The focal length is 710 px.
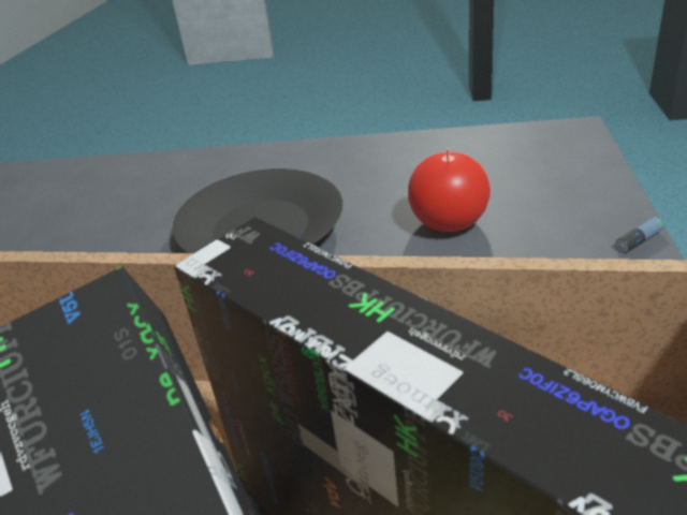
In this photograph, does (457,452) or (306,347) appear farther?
(306,347)

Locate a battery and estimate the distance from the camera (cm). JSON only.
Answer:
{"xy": [639, 234], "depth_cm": 63.2}

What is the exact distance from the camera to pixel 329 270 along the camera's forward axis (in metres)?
0.33

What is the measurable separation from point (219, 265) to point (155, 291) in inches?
7.07

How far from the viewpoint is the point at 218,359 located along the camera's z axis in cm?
36.8

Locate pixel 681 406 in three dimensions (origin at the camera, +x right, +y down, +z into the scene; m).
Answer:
(0.234, 0.103, 0.489)

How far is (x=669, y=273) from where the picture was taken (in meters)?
0.43

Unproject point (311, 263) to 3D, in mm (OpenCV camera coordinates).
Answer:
(-15, 3, 336)

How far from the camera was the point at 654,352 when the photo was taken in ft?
1.53

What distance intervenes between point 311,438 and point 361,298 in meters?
0.07

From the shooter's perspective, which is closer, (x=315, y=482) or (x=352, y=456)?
(x=352, y=456)

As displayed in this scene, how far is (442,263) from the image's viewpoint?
0.46 m

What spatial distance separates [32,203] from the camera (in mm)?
820

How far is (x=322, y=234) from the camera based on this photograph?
0.67 meters

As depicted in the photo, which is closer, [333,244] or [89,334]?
[89,334]

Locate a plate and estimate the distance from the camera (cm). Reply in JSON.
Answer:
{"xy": [263, 199], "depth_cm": 76.5}

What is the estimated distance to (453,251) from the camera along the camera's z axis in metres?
0.66

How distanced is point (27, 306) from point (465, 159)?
1.298 ft

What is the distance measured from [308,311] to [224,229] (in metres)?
0.43
